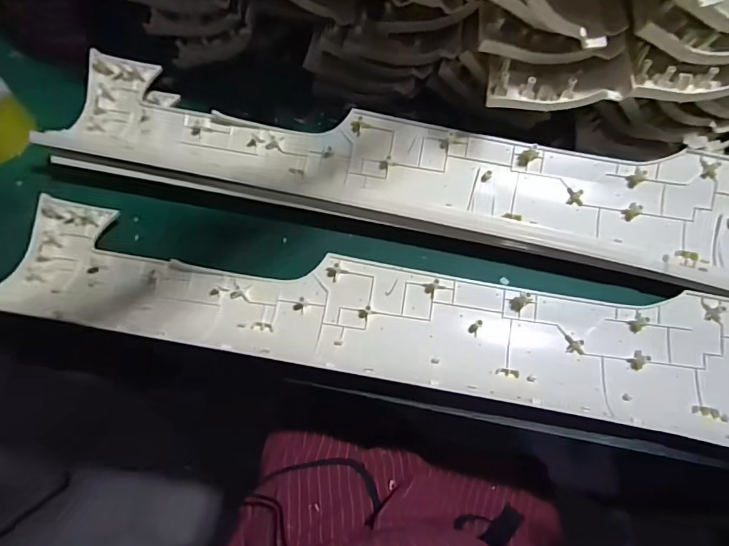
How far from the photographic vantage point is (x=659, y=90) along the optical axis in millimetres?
414

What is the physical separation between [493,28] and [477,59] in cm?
6.6

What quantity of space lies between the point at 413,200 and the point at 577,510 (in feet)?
3.407

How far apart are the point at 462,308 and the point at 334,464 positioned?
0.797 feet

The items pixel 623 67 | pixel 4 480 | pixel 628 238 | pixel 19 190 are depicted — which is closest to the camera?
pixel 623 67

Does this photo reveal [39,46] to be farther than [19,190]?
Yes

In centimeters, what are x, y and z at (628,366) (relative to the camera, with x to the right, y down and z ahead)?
(26.5, 9.3, 41.7)

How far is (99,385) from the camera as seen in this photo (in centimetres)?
90.7

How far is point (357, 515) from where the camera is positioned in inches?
18.98

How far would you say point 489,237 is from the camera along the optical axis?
465 mm

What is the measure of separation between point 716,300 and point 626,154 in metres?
0.188

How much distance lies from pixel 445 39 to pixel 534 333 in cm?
35.3

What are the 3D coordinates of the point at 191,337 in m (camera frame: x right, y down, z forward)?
(-0.154, 0.059, 0.419)

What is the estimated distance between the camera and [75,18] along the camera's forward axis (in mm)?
597

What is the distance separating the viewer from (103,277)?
48.0cm

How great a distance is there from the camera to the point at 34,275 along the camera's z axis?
479mm

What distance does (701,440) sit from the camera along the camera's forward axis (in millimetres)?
364

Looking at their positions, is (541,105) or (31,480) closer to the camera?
(541,105)

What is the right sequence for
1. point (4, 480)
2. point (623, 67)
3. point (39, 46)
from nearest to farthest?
point (623, 67), point (39, 46), point (4, 480)

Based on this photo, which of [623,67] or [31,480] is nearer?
[623,67]

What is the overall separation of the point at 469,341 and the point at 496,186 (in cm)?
17.6

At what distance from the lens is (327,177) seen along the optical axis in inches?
19.50

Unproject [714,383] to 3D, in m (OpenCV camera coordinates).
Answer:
(0.350, 0.110, 0.408)
